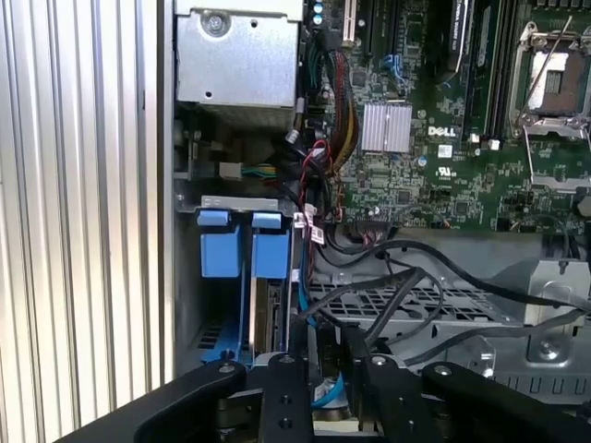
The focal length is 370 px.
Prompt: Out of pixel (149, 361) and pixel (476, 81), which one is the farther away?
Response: Pixel (149, 361).

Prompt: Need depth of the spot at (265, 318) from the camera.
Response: 22.7 cm.

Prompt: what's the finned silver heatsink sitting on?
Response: The green circuit board

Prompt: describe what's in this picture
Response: An opened Dell computer with a green motherboard, bundled cables and blue drive carriers, with a black gripper reaching in from the bottom and a ridged panel on the left.

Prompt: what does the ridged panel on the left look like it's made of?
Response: Bare, silvery metal

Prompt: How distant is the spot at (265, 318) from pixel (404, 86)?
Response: 24.5 cm.

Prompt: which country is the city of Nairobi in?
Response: Kenya

